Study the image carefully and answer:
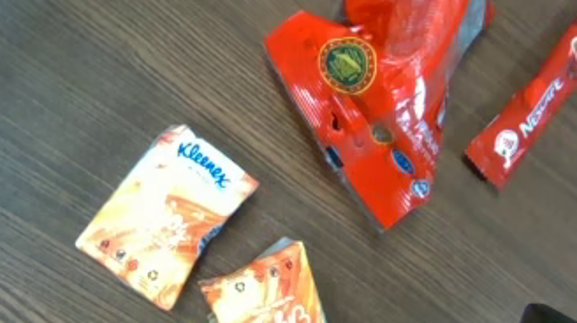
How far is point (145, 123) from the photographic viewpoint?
0.919 feet

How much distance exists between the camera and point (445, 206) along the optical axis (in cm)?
33.5

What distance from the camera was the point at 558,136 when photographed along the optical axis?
14.43 inches

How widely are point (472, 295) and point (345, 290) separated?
7.8cm

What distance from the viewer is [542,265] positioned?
355mm

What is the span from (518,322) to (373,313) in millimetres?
92

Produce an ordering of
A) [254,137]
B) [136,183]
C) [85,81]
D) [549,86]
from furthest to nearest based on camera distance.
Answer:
[549,86] > [254,137] > [85,81] > [136,183]

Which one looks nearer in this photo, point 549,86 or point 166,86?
point 166,86

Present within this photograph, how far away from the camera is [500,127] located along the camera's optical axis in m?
0.339

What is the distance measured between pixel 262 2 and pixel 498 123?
15.2 cm

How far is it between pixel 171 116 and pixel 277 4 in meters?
0.086

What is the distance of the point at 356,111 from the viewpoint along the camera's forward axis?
27.2 centimetres

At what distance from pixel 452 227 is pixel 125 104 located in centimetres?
19.4

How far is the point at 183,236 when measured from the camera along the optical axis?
252mm

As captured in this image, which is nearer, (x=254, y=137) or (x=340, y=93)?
(x=340, y=93)

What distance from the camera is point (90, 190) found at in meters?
0.269

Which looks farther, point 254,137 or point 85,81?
point 254,137

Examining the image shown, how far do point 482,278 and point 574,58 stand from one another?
0.475 feet

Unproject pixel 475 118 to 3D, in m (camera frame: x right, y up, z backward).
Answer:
(0.109, 0.026, -0.347)

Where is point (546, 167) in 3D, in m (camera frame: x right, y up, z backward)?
(0.154, -0.003, -0.361)

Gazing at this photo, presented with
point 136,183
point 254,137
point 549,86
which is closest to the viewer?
point 136,183

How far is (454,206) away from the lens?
0.337m

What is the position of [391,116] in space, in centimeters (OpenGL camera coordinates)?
(4.6, 2.1, -26.8)
